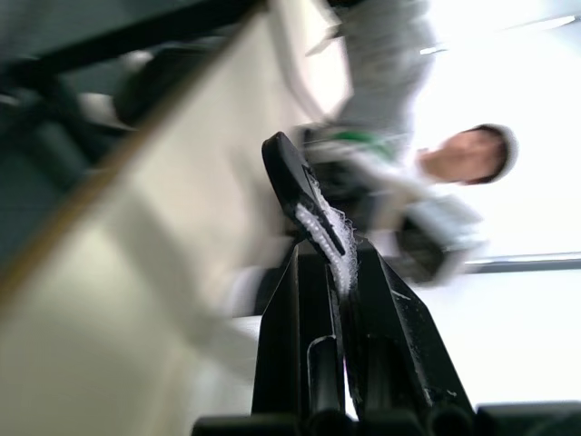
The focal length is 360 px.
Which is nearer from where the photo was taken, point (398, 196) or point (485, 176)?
point (398, 196)

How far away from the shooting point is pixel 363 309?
65 mm

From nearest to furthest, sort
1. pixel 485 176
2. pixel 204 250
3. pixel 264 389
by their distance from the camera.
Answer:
pixel 264 389
pixel 204 250
pixel 485 176

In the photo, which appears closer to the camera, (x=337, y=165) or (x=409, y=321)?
(x=409, y=321)

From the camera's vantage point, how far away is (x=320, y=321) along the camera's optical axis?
0.065m

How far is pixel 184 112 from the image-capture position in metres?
0.171

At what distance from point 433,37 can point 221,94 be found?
151 millimetres

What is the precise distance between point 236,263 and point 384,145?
0.122 meters

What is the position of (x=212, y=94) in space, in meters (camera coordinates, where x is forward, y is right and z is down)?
(0.197, -0.045, -0.072)

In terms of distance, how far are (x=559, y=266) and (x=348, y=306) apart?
105.8cm

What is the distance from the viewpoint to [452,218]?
0.601ft

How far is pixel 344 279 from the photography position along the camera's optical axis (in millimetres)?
71

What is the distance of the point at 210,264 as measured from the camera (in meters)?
0.185

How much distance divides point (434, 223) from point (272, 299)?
0.445 feet

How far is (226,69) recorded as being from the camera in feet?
0.698

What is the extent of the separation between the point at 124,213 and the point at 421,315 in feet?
0.359

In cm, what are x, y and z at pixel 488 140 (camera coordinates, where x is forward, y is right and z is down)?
(89.3, 49.8, -20.8)

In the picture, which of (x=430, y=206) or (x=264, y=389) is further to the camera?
(x=430, y=206)

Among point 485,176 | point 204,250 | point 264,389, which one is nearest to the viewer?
point 264,389

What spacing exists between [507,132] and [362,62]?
0.808 metres

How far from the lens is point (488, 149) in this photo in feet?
2.925

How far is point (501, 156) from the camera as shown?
2.901 ft

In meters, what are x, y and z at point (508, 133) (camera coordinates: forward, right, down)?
(0.884, 0.545, -0.223)
